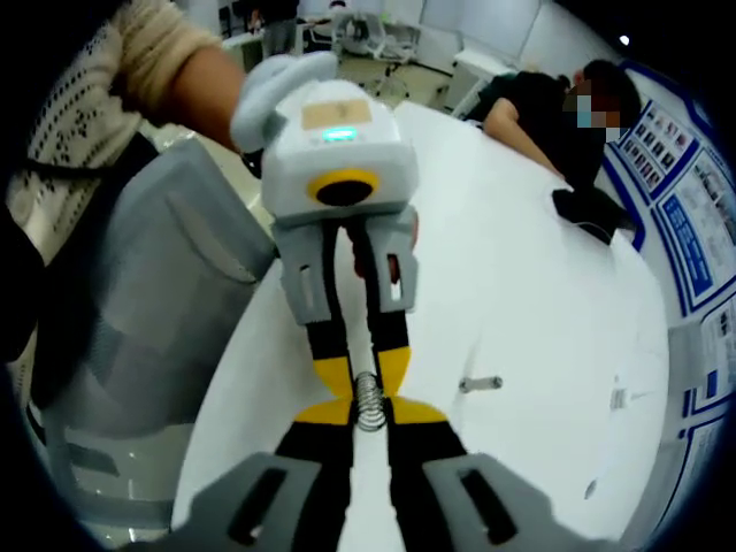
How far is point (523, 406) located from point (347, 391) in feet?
0.736

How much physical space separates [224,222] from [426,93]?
3042 mm

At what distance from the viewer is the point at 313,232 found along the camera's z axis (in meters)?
0.132

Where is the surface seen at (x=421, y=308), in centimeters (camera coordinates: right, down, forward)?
(5.2, 2.6, 25.2)

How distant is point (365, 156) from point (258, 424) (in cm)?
23.2

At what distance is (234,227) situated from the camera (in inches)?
7.99

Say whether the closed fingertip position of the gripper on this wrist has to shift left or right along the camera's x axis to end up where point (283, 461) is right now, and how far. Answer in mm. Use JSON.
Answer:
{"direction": "left", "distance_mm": 29}

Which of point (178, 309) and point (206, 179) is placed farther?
point (178, 309)

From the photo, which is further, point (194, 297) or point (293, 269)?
point (194, 297)

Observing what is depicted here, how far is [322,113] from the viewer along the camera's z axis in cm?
7.1

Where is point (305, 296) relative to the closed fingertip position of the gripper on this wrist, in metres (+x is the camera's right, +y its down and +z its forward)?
(-0.042, -0.055, 0.009)

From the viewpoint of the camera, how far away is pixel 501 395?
0.223 metres

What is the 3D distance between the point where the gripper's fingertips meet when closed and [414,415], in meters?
0.043

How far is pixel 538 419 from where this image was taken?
0.212 metres

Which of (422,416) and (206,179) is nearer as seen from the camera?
(422,416)

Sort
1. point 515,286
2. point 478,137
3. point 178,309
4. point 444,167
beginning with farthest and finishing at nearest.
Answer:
point 478,137 > point 444,167 > point 515,286 > point 178,309

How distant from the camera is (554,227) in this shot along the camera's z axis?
1.159 ft

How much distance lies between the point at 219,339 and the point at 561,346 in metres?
0.464

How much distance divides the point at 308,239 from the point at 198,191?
5.12 inches

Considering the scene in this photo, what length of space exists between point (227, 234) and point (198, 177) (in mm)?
68

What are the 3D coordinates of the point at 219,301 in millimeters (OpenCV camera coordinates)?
(-188, 21, 255)

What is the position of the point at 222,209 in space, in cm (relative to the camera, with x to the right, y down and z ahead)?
(-13.7, -6.8, 18.4)

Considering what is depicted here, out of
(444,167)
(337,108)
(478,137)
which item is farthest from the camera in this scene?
(478,137)

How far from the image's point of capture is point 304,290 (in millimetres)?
135

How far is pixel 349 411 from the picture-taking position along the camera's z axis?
0.089m

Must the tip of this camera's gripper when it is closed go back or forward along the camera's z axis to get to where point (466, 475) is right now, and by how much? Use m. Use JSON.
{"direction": "back", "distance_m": 0.079}

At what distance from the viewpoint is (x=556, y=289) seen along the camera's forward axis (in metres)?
0.293
